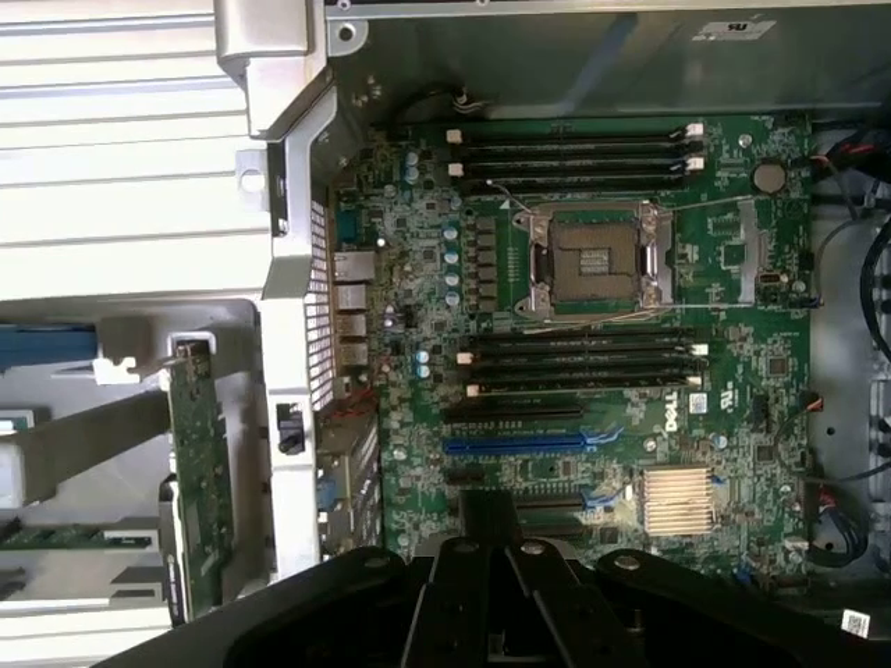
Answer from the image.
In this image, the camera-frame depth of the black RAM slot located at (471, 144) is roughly 13 in.
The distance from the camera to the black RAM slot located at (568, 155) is 14 in.
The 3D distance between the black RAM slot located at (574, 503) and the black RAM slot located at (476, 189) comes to 8 in.
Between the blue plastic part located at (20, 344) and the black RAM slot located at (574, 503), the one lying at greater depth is the black RAM slot.
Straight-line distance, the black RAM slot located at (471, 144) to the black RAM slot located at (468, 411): 7 in.
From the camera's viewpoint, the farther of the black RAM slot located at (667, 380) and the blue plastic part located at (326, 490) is the black RAM slot.
